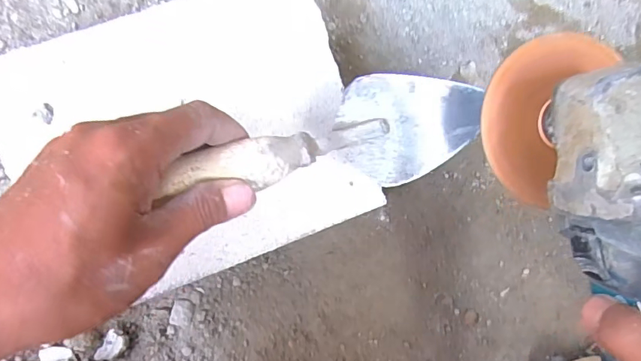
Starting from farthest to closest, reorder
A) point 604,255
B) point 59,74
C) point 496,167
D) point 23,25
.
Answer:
point 23,25, point 59,74, point 496,167, point 604,255

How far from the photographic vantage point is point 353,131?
29.2 cm

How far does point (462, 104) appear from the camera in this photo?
29.7 centimetres

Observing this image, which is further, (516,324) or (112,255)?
(516,324)

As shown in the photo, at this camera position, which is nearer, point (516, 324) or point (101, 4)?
point (101, 4)

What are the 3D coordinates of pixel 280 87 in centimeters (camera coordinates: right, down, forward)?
(-3.0, -7.0, 34.8)

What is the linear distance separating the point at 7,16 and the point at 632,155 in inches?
18.37

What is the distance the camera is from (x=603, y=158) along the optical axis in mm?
207

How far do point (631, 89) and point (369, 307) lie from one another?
27.9 centimetres

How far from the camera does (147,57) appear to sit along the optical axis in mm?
341

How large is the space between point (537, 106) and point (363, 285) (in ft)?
0.739

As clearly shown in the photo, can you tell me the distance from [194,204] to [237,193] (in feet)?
0.079

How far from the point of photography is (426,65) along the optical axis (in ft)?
1.450

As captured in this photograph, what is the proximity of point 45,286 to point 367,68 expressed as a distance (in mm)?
337

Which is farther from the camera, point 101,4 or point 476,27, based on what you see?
point 476,27

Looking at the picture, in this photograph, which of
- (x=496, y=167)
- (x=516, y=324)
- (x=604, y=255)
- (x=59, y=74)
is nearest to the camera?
(x=604, y=255)

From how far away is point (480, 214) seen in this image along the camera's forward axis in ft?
1.434

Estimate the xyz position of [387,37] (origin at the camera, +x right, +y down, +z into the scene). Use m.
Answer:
(0.064, -0.136, 0.440)

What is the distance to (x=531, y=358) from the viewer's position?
1.483 feet

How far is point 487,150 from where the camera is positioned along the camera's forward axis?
267mm

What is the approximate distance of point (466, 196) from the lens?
17.16 inches

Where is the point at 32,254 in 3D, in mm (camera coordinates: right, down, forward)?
(-110, 28, 176)

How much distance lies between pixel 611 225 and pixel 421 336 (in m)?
0.253
